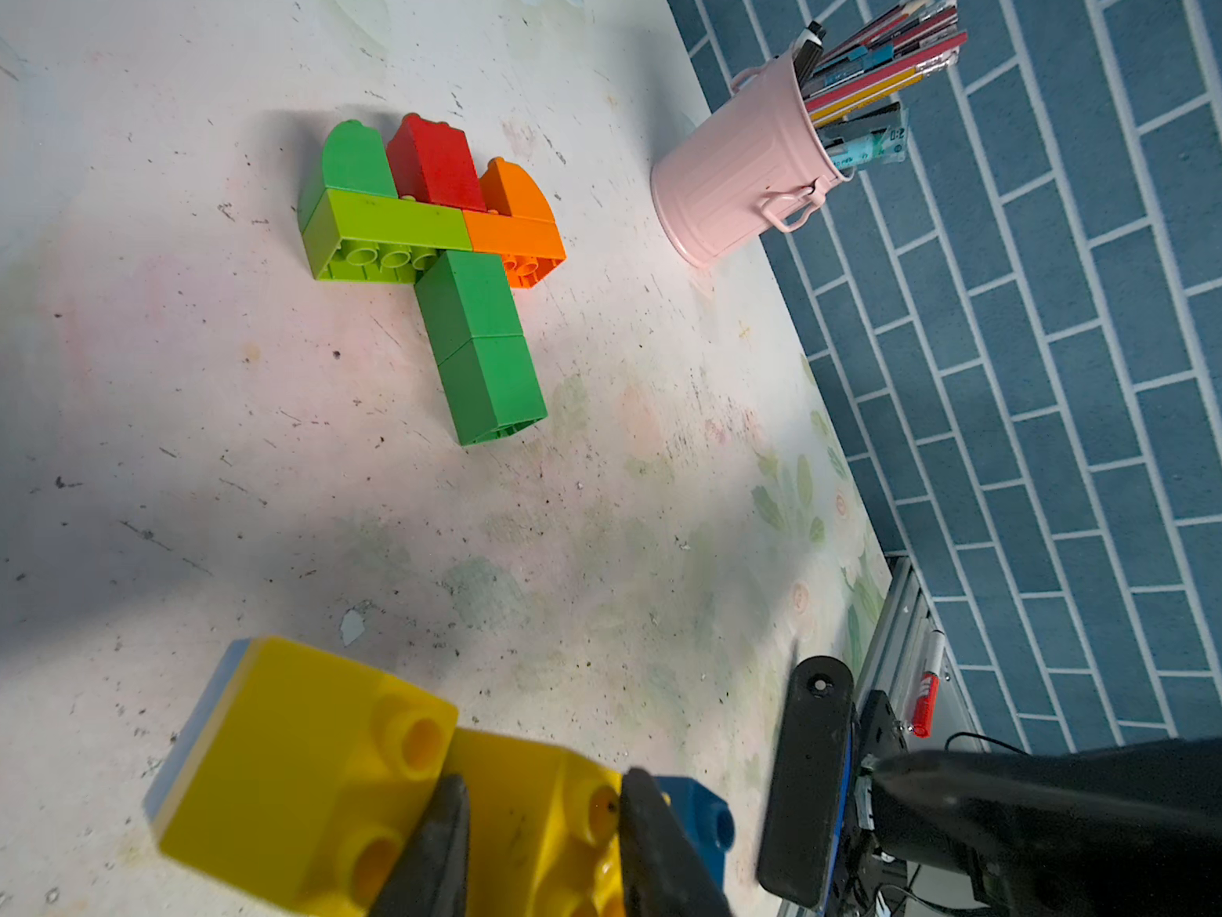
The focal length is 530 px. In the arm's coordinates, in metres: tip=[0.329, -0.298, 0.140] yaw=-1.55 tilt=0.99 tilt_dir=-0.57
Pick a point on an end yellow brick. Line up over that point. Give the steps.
End yellow brick: pixel (524, 839)
Going straight down, the gripper lands at: (543, 779)
Error right in the picture: about -0.011 m
Error up in the picture: about -0.005 m
Picture right, in the arm's axes = (cos(yaw), sin(yaw)) = (cos(-1.55), sin(-1.55)) = (0.021, -1.000)
Picture up, in the arm's axes = (-sin(yaw), cos(yaw)) = (1.000, 0.021)
Move = error right * picture right + error up * picture up = -0.011 * (0.021, -1.000) + (-0.005) * (1.000, 0.021) = (-0.005, 0.011) m
New position = tip + move = (0.329, -0.298) + (-0.005, 0.011) = (0.324, -0.287) m
Distance to move = sqrt((-0.005)^2 + 0.011^2) = 0.012 m
Lined up before the move (within 0.02 m)? 0.012 < 0.02, so yes
